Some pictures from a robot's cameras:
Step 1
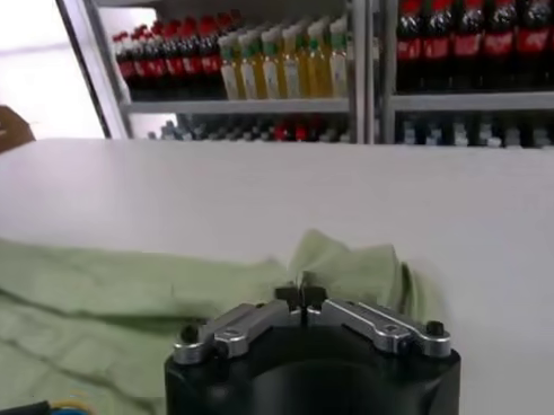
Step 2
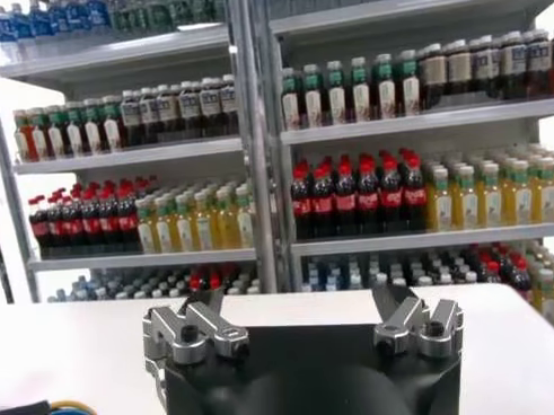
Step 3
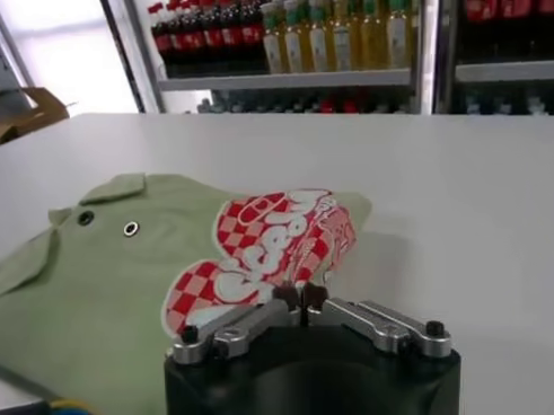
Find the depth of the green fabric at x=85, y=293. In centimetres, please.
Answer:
approx. 28.6 centimeters
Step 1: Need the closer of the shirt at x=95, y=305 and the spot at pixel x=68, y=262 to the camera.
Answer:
the shirt at x=95, y=305
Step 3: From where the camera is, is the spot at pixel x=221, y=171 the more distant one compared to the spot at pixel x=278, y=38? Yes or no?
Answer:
no
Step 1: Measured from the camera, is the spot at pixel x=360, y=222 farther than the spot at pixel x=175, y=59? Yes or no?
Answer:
no
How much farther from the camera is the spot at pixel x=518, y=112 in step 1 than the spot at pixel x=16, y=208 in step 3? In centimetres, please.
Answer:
63.8 centimeters
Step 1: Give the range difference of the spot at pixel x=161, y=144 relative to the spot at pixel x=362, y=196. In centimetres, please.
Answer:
approx. 27.5 centimeters
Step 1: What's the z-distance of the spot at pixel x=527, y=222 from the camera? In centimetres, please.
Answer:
approx. 37.1 centimeters
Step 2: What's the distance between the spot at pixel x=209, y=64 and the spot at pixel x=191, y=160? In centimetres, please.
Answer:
approx. 38.2 centimeters
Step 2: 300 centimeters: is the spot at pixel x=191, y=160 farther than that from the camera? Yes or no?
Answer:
no
